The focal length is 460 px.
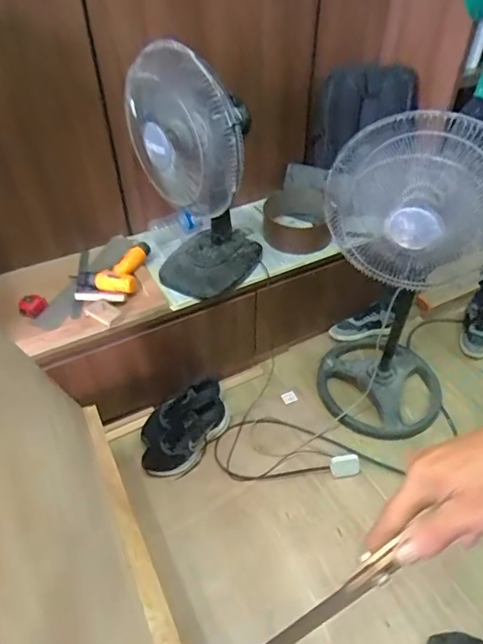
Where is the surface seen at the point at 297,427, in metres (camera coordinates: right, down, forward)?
(0.175, 0.332, 1.455)

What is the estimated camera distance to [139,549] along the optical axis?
0.907 meters

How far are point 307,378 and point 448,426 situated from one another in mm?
477

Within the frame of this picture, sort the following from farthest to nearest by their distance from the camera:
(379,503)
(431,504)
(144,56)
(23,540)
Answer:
(379,503) > (144,56) > (23,540) > (431,504)

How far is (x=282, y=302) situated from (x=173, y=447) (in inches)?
23.02

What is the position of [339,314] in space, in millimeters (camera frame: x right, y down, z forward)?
(367, -29, 1722)

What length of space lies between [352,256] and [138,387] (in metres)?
0.830

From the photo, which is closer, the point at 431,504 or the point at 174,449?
the point at 431,504

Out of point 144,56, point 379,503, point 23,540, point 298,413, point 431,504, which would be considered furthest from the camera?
point 298,413

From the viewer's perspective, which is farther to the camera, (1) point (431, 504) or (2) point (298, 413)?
(2) point (298, 413)

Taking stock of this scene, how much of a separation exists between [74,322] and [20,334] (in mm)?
142

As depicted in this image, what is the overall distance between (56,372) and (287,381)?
75.8cm

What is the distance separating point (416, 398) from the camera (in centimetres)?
155.1

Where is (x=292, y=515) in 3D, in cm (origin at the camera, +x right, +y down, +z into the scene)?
(14.0, 53.4, 127.6)

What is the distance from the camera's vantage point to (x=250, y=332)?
5.175 ft

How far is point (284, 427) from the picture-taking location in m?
1.460

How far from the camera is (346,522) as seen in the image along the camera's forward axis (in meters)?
1.257

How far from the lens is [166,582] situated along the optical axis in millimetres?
1121

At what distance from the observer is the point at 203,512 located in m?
1.256

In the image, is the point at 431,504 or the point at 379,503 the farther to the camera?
the point at 379,503

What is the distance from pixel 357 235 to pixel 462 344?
612 millimetres

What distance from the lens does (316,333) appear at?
173.6 cm

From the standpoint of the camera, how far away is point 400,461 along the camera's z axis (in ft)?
4.578
